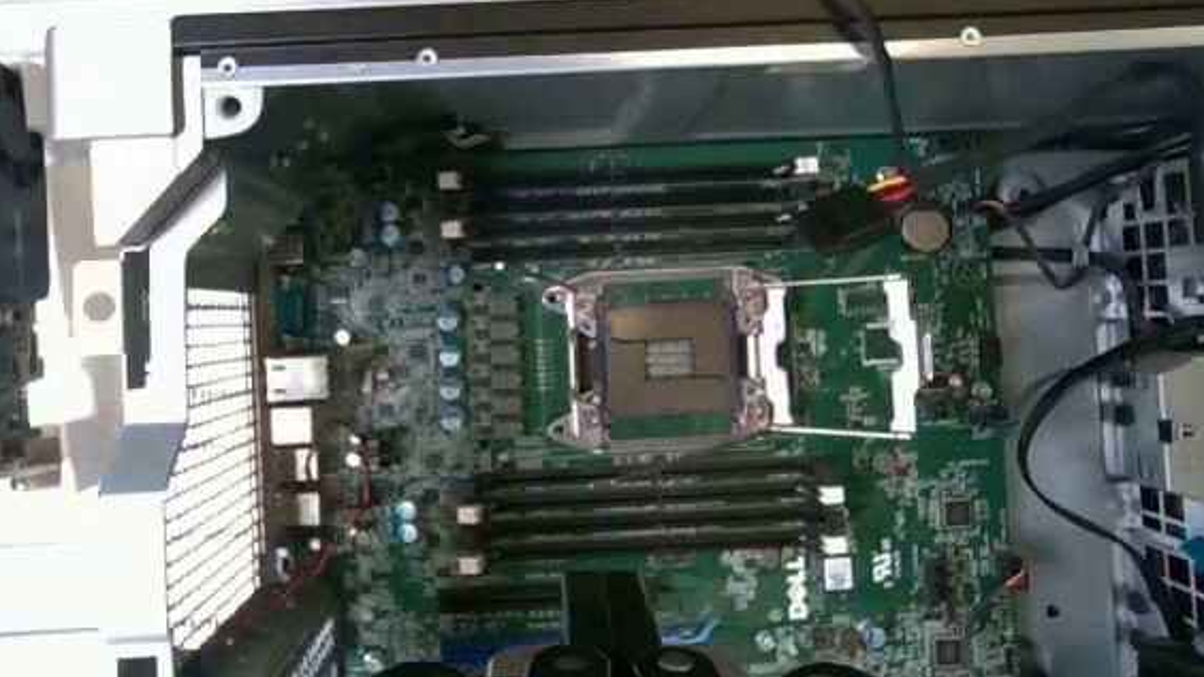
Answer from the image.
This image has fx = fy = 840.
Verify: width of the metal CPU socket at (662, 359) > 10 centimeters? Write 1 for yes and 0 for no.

0

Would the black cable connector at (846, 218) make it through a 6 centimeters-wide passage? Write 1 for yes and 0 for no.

1

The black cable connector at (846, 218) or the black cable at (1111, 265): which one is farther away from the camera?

the black cable

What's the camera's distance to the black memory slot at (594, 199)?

36.0 centimeters

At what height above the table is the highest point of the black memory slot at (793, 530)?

1.8 centimeters

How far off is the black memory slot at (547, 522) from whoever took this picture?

35.5 centimeters

